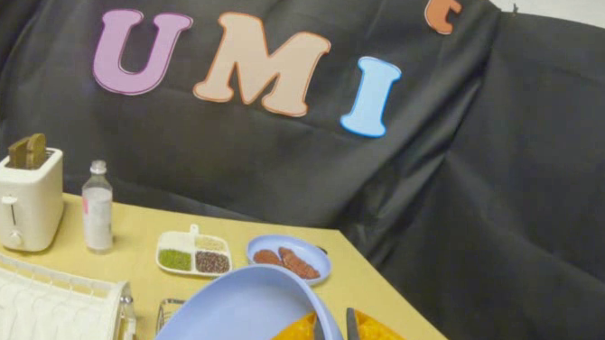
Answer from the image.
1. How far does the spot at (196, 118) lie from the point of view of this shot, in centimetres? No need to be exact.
82
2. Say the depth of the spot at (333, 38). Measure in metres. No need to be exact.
0.88
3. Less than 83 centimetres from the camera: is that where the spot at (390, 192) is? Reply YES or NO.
NO
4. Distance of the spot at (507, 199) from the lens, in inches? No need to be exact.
32
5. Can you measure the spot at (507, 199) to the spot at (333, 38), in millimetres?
849
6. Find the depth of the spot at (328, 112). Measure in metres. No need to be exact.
0.94
